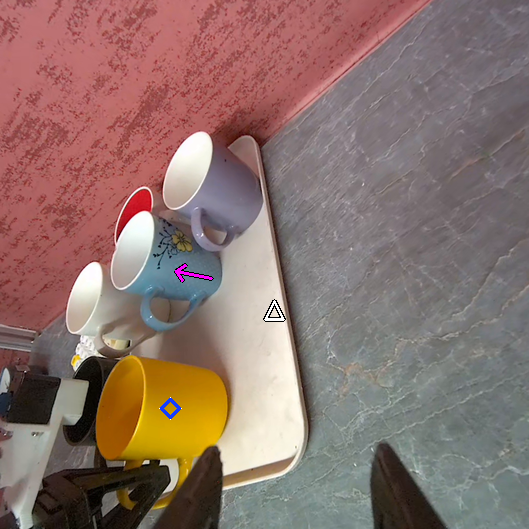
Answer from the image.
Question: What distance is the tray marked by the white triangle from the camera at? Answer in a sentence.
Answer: Its depth is about 36 centimetres.

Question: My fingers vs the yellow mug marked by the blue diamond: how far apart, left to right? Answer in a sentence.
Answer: I'd say 10 centimetres to the left.

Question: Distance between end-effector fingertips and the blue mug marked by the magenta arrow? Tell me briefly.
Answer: Estimated at 30 centimetres.

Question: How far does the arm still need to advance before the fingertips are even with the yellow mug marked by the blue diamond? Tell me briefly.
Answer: Around 16 centimetres to go.

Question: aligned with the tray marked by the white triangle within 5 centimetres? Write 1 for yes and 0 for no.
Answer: 0

